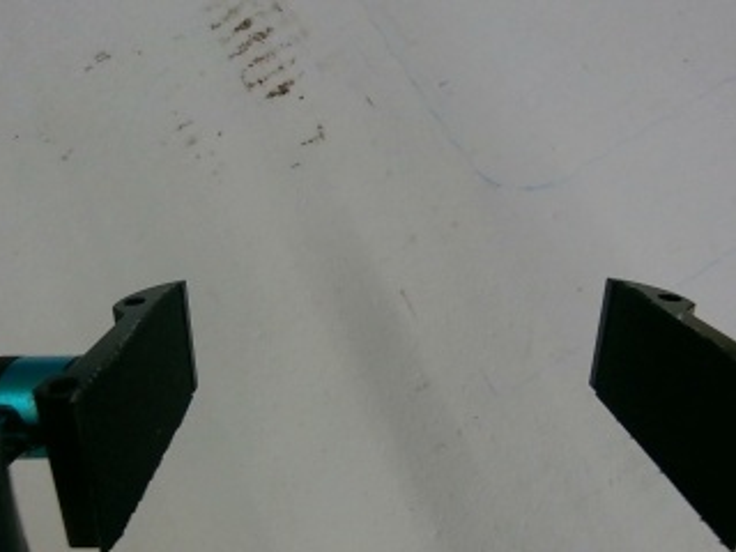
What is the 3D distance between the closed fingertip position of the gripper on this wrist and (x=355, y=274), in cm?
13.6

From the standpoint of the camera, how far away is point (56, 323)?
24.2 cm

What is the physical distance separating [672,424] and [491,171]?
19.1 cm

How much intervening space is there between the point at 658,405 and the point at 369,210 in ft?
0.597

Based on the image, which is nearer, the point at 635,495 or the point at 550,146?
the point at 635,495

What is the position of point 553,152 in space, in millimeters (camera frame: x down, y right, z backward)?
(-63, 94, -261)

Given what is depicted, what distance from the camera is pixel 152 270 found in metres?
0.247

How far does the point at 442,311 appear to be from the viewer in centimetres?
24.6

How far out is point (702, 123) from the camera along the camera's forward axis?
0.871 ft

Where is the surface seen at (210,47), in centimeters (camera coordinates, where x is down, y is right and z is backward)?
(-12.6, -8.7, -27.0)

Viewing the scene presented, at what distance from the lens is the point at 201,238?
9.86 inches

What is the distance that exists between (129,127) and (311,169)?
0.102 metres

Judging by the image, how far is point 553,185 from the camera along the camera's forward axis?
25.8cm

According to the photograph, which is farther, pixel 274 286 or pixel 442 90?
pixel 442 90

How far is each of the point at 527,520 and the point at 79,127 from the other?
0.983 ft

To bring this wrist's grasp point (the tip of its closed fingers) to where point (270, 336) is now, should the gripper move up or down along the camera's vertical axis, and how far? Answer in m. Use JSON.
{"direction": "down", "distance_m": 0.023}

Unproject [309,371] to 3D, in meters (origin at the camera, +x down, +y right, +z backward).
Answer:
(0.046, -0.029, -0.240)

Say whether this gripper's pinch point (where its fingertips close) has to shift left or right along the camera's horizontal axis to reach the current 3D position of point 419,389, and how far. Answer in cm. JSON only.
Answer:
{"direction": "right", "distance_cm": 2.2}

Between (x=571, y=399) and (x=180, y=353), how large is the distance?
20.1 cm

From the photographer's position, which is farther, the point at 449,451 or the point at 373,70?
the point at 373,70

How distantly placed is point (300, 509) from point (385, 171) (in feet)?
0.554

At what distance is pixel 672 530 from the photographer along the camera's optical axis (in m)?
0.231

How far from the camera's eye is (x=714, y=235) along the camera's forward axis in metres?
0.255

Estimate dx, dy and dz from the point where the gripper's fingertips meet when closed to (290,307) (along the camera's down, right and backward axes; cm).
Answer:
(0.9, -4.1, -13.2)

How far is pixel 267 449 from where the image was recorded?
0.233m
